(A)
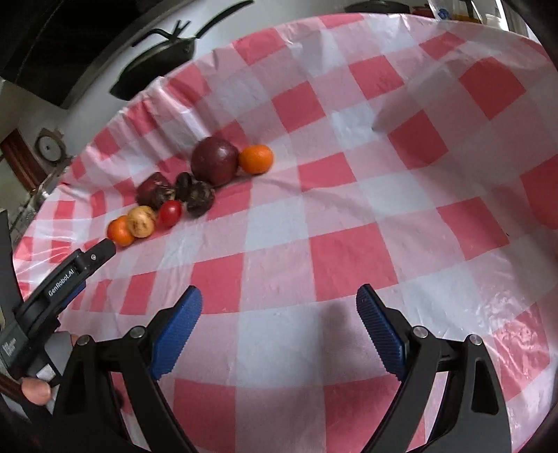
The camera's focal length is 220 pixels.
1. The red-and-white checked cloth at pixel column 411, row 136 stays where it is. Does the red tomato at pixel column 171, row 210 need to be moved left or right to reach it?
right
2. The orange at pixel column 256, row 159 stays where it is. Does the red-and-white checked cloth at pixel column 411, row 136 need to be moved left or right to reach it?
left
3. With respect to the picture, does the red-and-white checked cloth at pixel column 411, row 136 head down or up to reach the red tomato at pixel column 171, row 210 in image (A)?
down
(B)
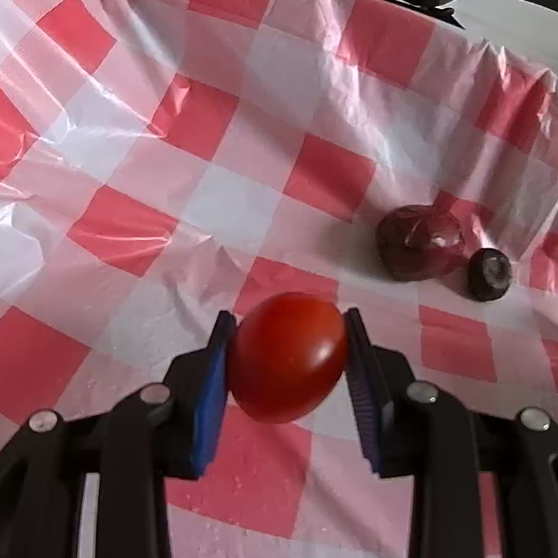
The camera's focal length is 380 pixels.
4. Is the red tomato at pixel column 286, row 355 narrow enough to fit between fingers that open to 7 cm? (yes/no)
yes
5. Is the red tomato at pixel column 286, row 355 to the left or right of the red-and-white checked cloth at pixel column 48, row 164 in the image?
right
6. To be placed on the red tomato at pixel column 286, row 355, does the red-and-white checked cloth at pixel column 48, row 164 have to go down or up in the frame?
down
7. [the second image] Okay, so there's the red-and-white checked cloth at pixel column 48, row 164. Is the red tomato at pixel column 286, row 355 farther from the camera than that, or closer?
closer
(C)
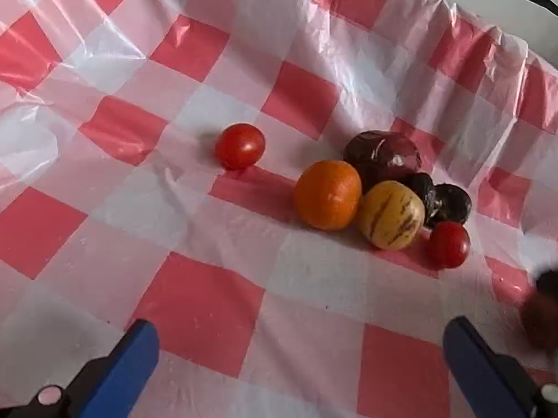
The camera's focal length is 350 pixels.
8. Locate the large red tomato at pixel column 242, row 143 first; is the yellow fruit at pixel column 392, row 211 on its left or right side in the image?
right
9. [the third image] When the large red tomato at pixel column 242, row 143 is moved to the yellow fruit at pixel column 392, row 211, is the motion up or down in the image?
down
